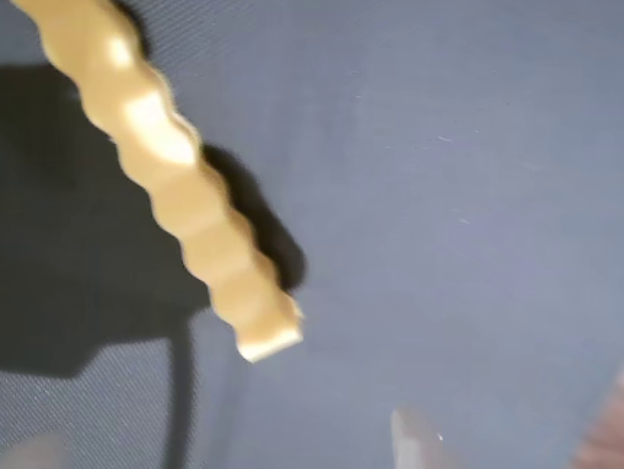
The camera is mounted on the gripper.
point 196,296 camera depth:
6.2 inches.
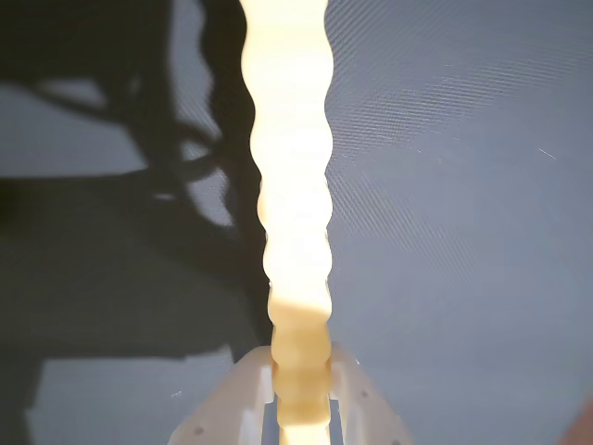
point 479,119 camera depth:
5.1 inches.
